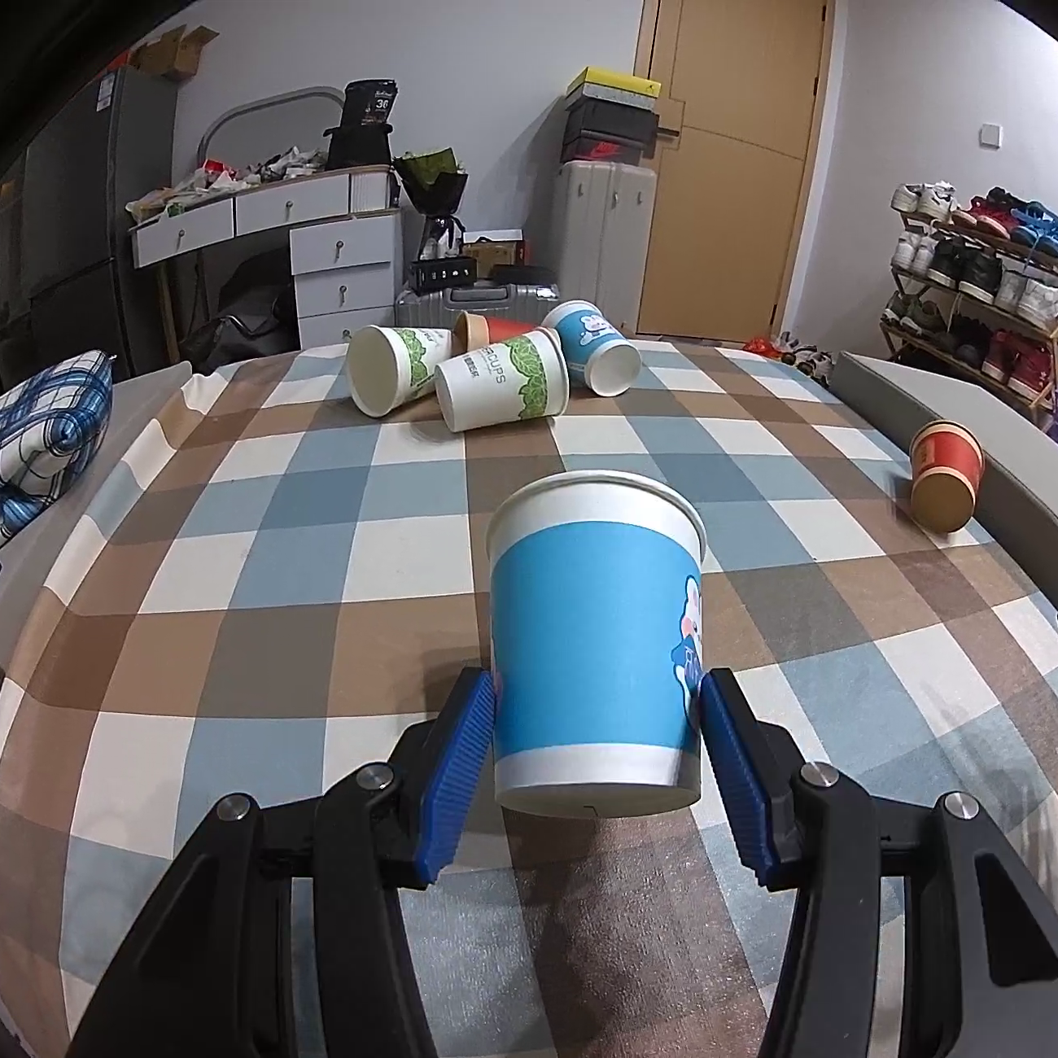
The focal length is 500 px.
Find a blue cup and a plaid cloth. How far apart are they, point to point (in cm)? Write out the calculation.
Blue cup: pixel (594, 556), depth ≈ 12.7 cm
Plaid cloth: pixel (268, 592), depth ≈ 21.0 cm
Offset across the image ≈ 16.2 cm
Depth offset = 21.0 - 12.7 = 8.3 cm
Distance = √(offset across the image² + depth offset²) = √(16.2² + 8.3²) = 18.2 cm
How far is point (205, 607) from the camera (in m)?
0.196
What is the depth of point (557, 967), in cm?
11.2
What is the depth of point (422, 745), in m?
0.087
